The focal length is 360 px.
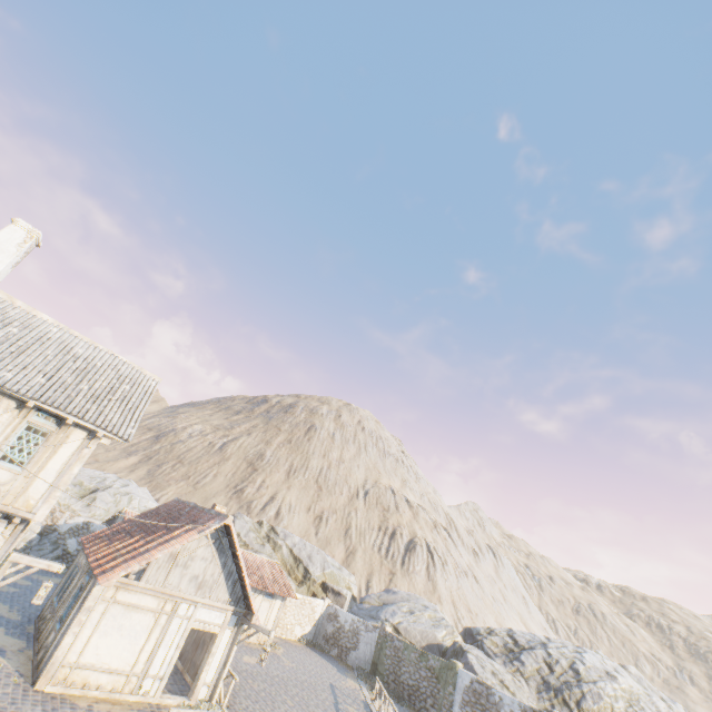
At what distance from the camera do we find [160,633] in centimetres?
1273

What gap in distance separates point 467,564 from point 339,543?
91.1ft

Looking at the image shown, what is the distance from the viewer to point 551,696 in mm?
23438

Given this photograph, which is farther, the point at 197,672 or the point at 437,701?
the point at 437,701

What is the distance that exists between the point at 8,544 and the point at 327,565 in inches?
1160

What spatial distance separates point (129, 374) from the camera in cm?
1470

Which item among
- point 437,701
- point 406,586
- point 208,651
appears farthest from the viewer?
point 406,586

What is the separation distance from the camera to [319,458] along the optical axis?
7662 cm

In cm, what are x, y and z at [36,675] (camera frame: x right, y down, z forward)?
(-981, 981, 1091)

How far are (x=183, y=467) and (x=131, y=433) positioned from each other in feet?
189

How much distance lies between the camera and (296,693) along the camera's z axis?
17.7 meters

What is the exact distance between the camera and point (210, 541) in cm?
1426

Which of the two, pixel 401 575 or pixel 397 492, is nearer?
pixel 401 575

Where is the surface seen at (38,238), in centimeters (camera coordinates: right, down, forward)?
(-1186, -438, 1330)

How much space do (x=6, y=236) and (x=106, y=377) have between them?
5.89 m

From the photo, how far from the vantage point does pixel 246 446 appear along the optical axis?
7375cm

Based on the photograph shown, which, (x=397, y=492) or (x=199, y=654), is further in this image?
(x=397, y=492)

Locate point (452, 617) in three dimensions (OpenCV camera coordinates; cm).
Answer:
(1303, 3549, 4822)

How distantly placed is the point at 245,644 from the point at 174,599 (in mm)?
12749

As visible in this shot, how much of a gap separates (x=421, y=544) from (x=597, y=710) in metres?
37.6

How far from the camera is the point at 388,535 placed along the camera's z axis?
60.3 metres

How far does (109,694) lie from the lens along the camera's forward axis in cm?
1152

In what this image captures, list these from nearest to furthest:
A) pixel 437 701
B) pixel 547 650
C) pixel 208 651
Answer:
pixel 208 651
pixel 437 701
pixel 547 650
